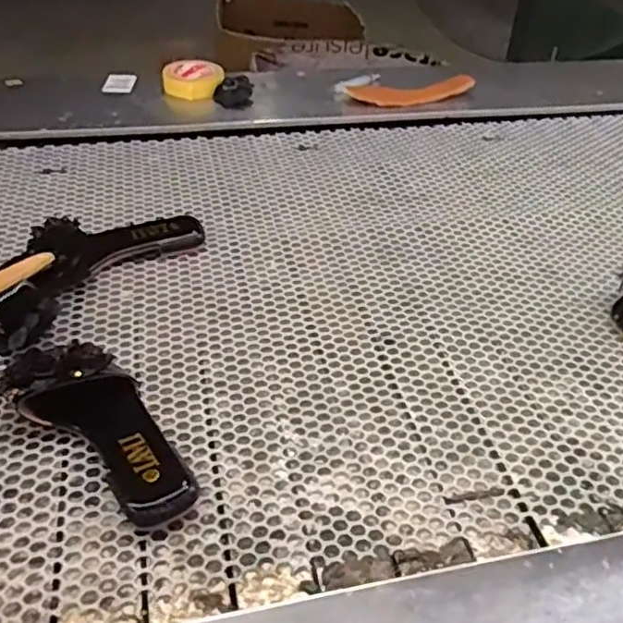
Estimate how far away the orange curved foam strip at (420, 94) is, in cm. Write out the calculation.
Edges: (346, 95), (476, 81)
Physical size: about 24.5 cm
Apparent size = sqrt((476 - 346)^2 + (95 - 81)^2) = 131 px
Focal length: about 670 px
Distance from the camera = focal length * physical size / apparent size = 670 * 24.5 / 131 = 125.3 cm
